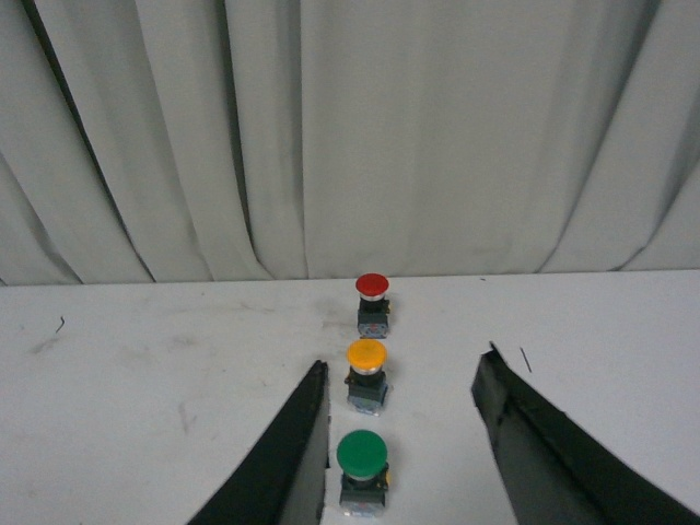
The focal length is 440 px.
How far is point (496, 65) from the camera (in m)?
0.428
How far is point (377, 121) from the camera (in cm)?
46.6
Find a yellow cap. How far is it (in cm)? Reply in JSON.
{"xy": [365, 352], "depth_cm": 40.6}
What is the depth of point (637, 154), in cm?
48.2
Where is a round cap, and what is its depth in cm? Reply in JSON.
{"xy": [361, 453], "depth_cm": 32.1}
